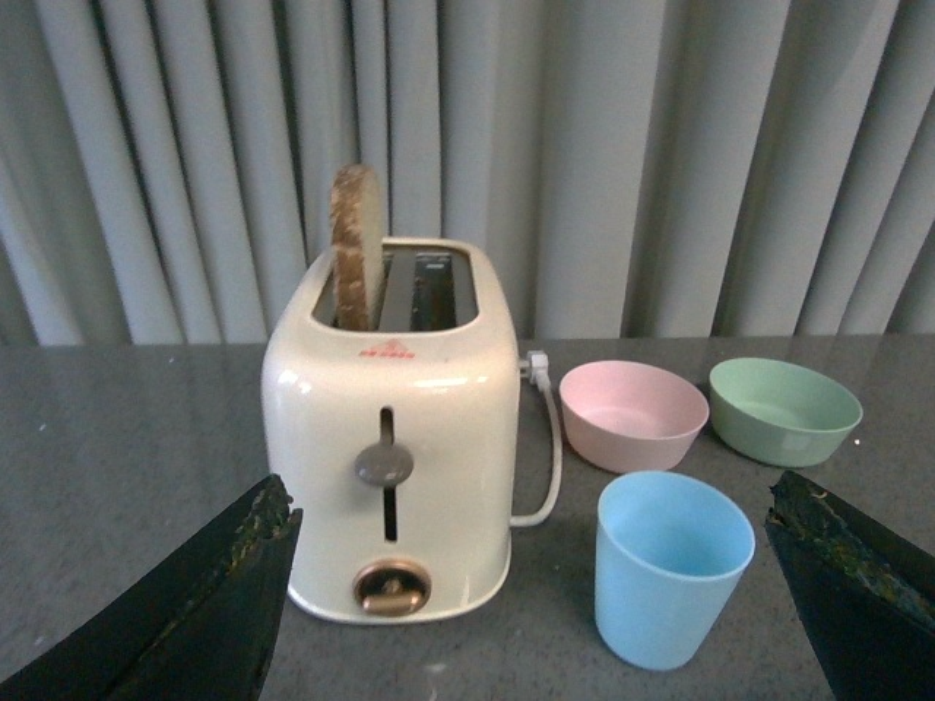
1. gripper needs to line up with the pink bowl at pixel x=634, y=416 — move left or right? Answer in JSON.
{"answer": "right"}
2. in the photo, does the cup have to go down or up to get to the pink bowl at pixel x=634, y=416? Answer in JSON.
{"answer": "up"}
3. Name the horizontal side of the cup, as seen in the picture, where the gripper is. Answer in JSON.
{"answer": "left"}
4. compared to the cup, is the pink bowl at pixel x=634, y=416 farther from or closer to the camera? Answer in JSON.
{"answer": "farther"}
